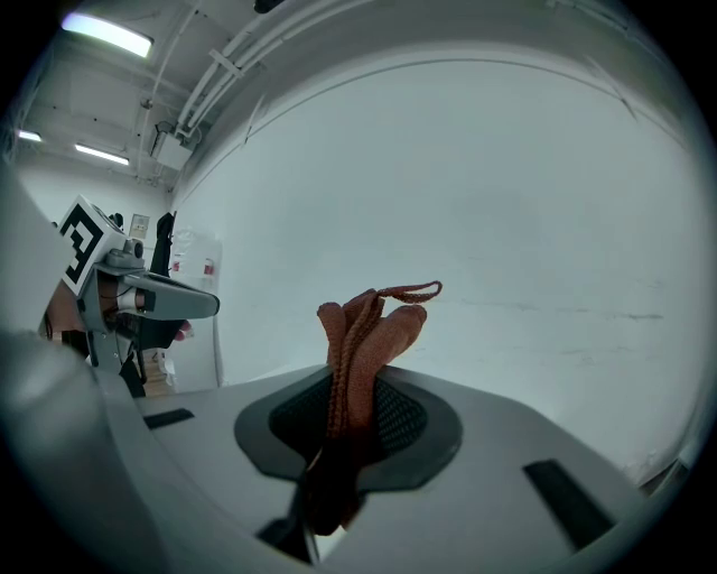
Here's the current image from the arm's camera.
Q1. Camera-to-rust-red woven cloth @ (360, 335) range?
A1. Approx. 99mm.

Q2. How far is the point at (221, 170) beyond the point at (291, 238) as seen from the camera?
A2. Approx. 505mm.

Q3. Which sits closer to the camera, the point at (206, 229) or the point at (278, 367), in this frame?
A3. The point at (278, 367).

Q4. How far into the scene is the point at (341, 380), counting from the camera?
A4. Approx. 84mm.

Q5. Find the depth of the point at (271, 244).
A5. Approx. 688mm.

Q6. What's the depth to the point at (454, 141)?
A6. Approx. 403mm.

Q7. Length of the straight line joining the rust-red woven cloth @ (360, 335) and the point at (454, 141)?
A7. Approx. 642mm.

